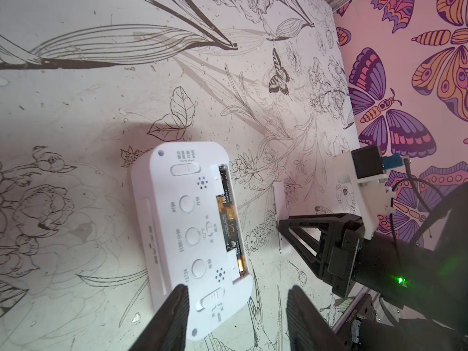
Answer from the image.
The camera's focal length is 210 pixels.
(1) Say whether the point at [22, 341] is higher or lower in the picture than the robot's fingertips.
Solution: lower
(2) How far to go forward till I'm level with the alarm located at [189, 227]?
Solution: 6.4 centimeters
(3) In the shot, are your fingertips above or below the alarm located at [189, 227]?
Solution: below
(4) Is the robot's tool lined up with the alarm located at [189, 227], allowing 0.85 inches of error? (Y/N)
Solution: N
